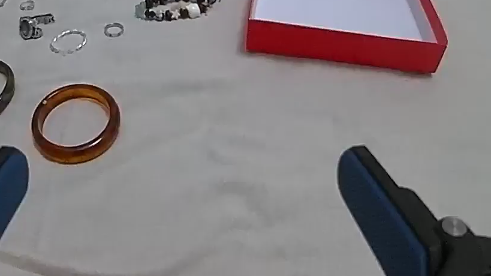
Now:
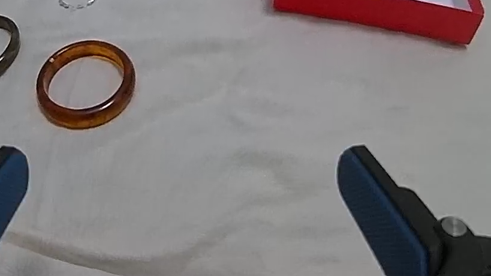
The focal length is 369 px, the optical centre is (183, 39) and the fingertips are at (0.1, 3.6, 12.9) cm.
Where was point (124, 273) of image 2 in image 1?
out of view
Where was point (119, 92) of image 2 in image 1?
[106, 130]
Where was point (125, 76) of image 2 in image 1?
[111, 116]
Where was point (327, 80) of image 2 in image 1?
[297, 115]
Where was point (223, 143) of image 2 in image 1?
[203, 174]
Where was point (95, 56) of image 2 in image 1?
[84, 98]
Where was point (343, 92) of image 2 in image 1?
[311, 126]
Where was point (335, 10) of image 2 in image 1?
[305, 50]
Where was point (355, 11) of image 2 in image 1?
[324, 50]
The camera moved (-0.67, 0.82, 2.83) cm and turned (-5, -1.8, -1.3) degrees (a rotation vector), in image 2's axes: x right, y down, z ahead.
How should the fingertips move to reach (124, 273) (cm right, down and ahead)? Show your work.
Same point in image 1: out of view, so can't triangulate
Estimated depth ≈ 16.9 cm
Right of the camera ≈ -3.2 cm
Down from the camera ≈ 12.7 cm
Offset = (right, down, depth) - fingertips = (-3.2, 12.7, 16.9) - (0.1, 3.6, 12.9) = (-3.3, 9.1, 4.0) cm
Would the fingertips close on that exact spot? no
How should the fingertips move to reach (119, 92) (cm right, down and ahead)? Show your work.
Same point in image 1: (106, 130)
Lens distortion: small
Corrected for the turn = (106, 130) rotated by (5, 1.8, 1.3) degrees = (118, 94)
Disparity in y = 94 - 92 = 2 px, too small to triangulate
Estimated depth ≈ 25.1 cm
Right of the camera = (x - centre x) * depth / focal length = (119 - 183) * 25.1 / 369 = -4.4 cm
Down from the camera = (y - centre y) * depth / focal length = (92 - 39) * 25.1 / 369 = 3.6 cm
Offset = (right, down, depth) - fingertips = (-4.4, 3.6, 25.1) - (0.1, 3.6, 12.9) = (-4.5, 0.0, 12.2) cm
Would the fingertips close on that exact spot? no
